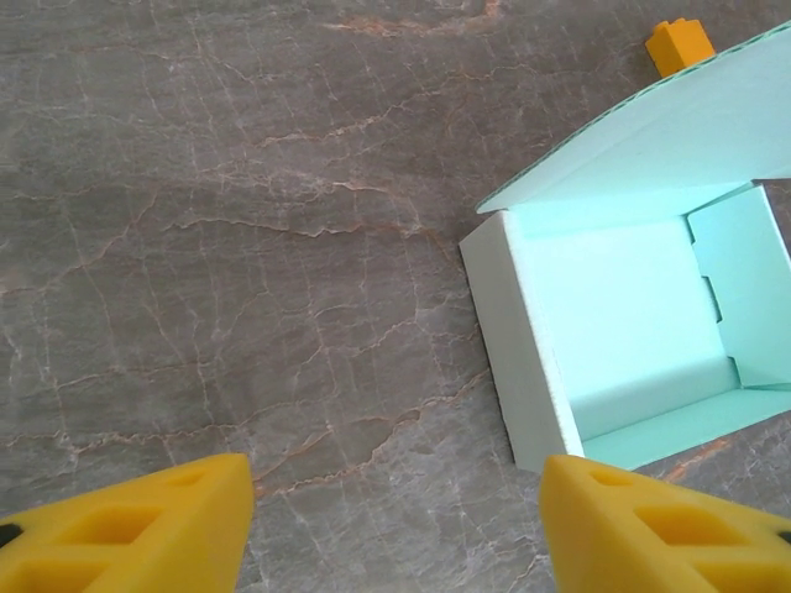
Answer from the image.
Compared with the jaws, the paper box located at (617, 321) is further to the right in the image.
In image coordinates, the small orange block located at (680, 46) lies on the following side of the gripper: right.
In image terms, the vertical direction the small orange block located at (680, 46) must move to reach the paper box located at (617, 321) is down.
